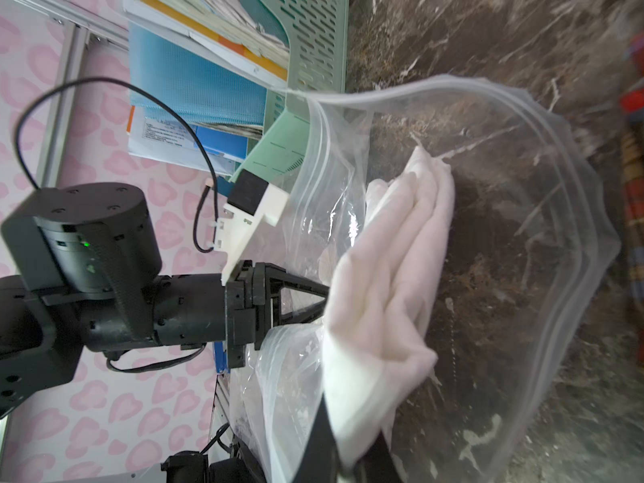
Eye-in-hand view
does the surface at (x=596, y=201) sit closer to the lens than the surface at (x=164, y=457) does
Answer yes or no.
Yes
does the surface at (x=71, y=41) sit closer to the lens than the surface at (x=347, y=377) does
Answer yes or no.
No
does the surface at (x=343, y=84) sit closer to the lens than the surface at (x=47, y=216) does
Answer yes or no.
No
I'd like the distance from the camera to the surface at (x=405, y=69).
29.9 cm, roughly.
